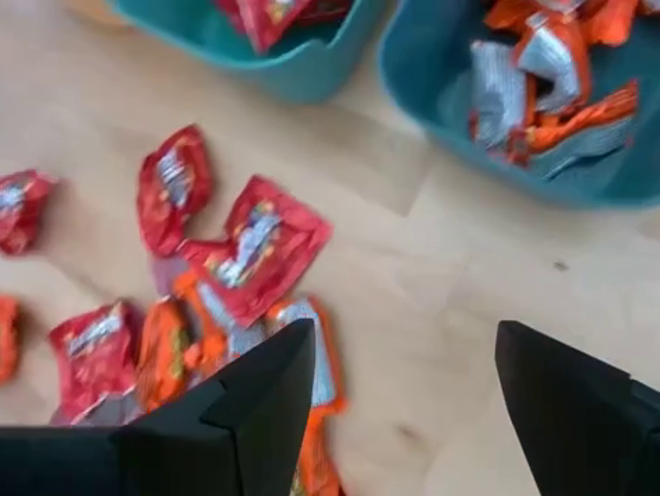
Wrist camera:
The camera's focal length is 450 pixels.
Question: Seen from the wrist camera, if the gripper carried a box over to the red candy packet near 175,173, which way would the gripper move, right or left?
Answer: left

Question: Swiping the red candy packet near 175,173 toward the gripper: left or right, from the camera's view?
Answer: right

